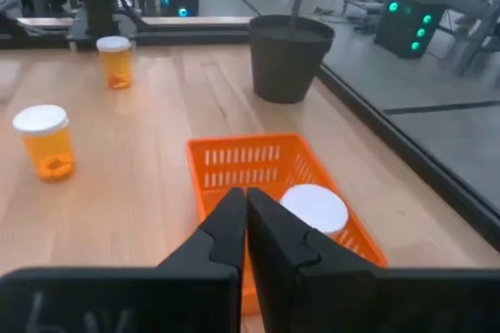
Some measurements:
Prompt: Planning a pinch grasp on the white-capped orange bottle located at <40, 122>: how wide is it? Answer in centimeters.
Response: 4.0

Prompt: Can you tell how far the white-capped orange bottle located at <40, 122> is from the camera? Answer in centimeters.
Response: 29.1

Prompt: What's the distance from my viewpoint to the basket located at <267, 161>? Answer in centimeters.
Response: 31.8

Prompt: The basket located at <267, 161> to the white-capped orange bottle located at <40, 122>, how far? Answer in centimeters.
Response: 21.7

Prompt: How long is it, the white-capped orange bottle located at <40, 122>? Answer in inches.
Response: 2.9

